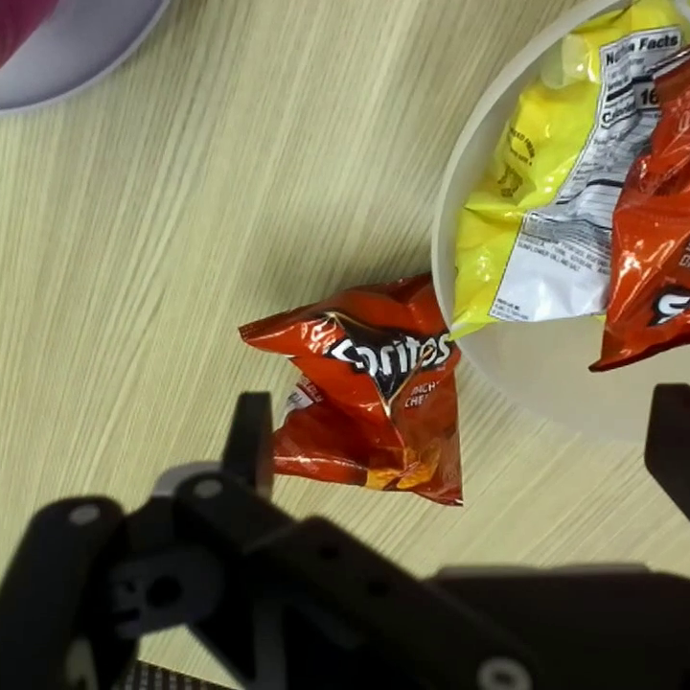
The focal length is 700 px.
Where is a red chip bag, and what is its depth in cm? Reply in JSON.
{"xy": [367, 434], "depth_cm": 36.5}
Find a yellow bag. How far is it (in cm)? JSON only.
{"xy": [534, 233], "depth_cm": 29.2}
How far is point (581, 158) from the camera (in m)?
0.27
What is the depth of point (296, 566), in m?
0.09
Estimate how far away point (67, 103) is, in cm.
35.1
